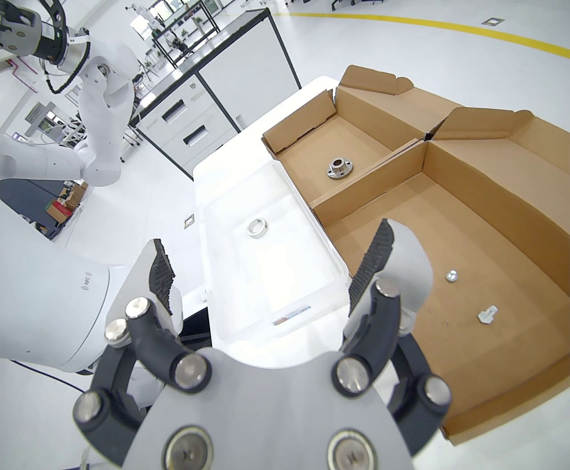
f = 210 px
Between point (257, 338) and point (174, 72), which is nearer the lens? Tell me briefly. point (257, 338)
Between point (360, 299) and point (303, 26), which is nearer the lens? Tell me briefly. point (360, 299)
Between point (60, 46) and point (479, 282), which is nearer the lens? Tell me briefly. point (479, 282)
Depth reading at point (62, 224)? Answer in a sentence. It's roughly 397.1cm from the lens.
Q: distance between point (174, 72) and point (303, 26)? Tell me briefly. Somewhere around 347.6cm.
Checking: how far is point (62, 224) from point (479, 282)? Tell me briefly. Estimated: 569.6cm.
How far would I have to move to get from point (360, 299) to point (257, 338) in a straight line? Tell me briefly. Somewhere around 28.0cm.
